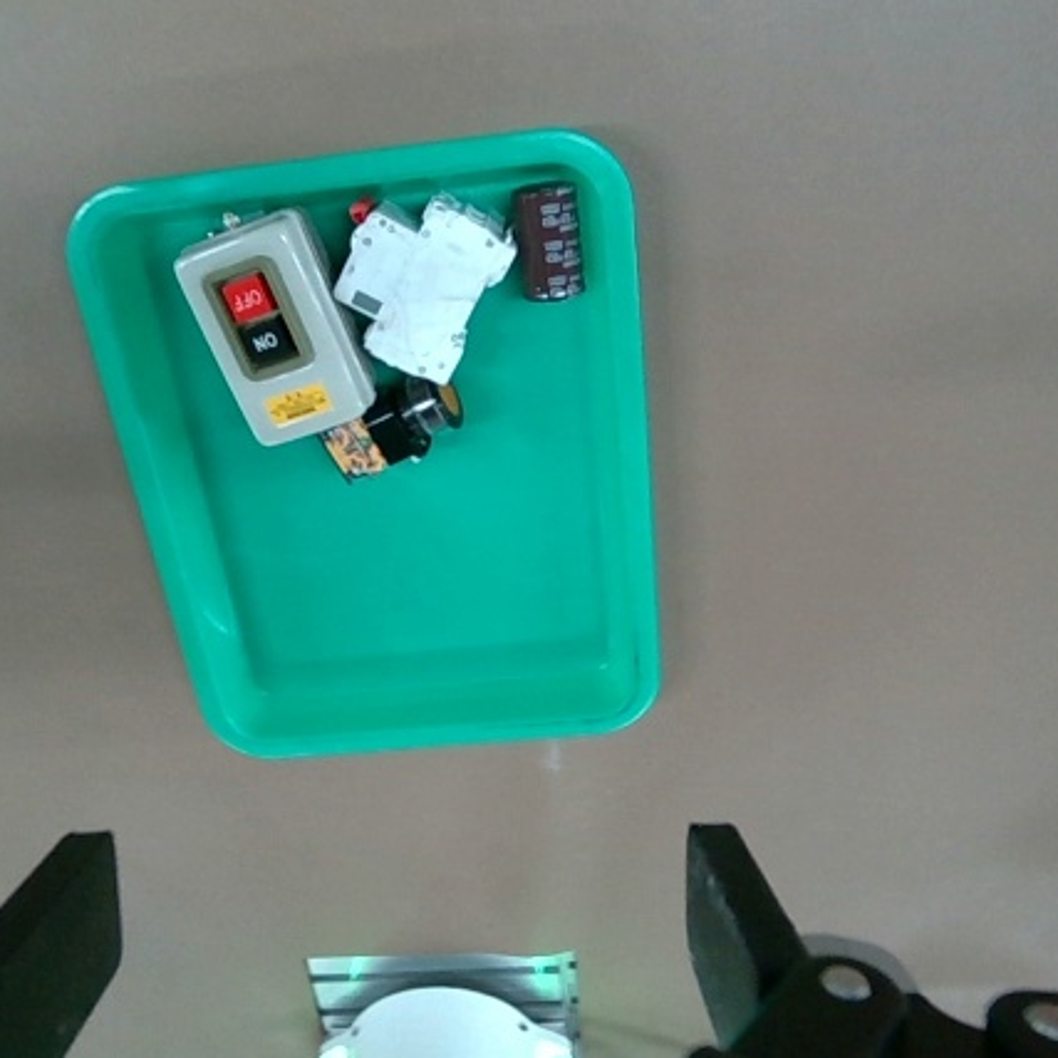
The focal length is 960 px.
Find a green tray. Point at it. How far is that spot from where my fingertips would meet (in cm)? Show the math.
Where the fingertips would meet: at (408, 844), depth: about 16.4 cm
Green tray: at (464, 595), depth: about 54.9 cm
Forward = object depth - fingertip depth = 54.9 - 16.4 = 38.5 cm
Right of the fingertips: about 0.8 cm
Down from the fingertips: about 0.3 cm
Total distance = sqrt(forward^2 + right^2 + down^2) = sqrt(38.5^2 + 0.8^2 + 0.3^2) = 38.5 cm
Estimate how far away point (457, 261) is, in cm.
43.2
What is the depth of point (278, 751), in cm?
57.2
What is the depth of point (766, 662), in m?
0.565
